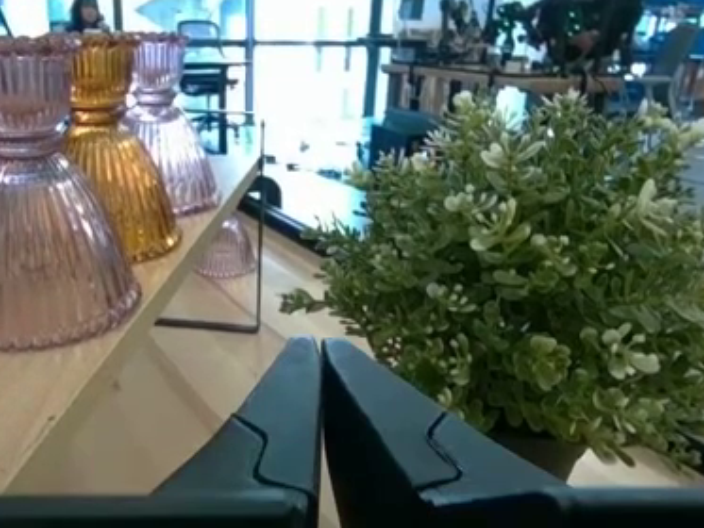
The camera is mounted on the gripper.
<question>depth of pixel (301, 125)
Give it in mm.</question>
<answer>4466</answer>
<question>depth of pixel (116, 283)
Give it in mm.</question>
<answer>200</answer>
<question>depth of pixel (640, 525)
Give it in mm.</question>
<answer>37</answer>
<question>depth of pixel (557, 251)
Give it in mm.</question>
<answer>225</answer>
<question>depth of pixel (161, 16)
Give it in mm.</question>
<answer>4200</answer>
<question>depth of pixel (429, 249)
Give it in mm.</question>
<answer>243</answer>
